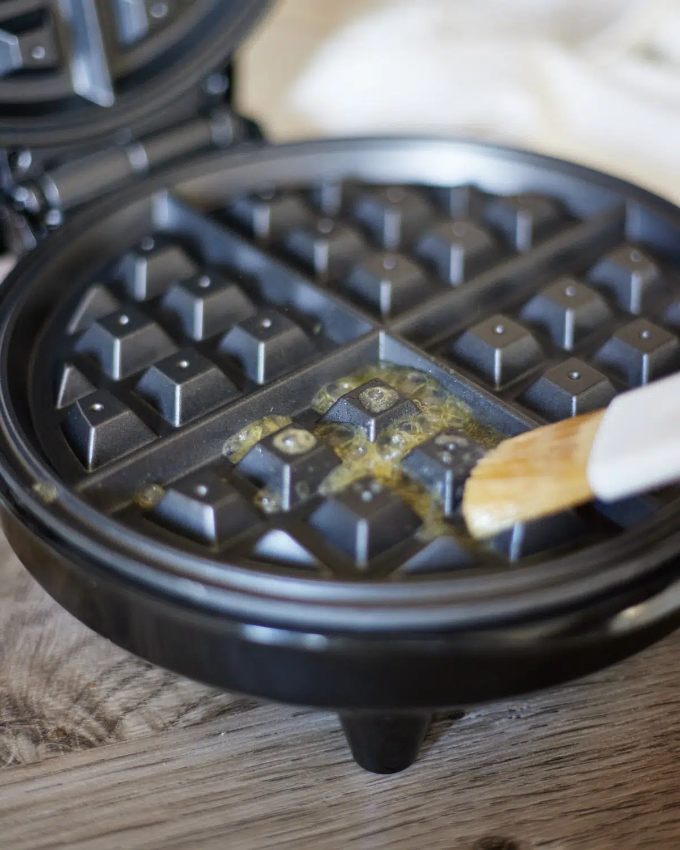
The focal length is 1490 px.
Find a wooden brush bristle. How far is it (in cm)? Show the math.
Position in the image: (530, 477)
Endpoints: (466, 521), (603, 414)
Size in pixels = √((603 − 466)² + (521 − 414)²) = 174 px
True size ≈ 4.0 cm
Depth = focal length × true size / size in pixels = 1490 × 4.0 / 174 = 34.3 cm
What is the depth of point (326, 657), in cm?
31.6
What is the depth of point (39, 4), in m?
0.437
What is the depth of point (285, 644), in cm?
31.7
